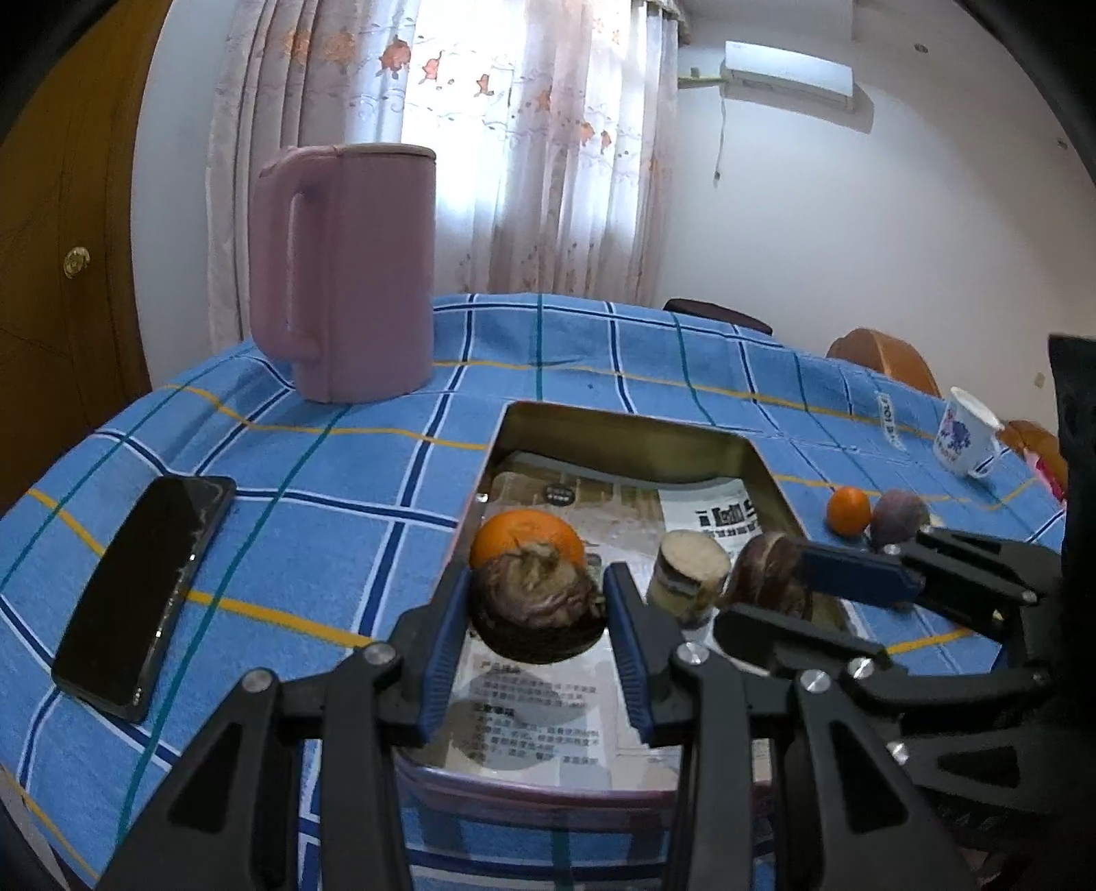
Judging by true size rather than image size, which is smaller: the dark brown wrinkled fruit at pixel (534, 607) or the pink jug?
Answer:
dark brown wrinkled fruit
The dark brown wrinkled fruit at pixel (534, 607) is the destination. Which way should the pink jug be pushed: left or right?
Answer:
right
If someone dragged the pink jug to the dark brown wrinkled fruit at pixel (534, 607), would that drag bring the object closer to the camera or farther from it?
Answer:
closer
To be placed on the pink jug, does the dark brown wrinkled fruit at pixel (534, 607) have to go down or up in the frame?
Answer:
up
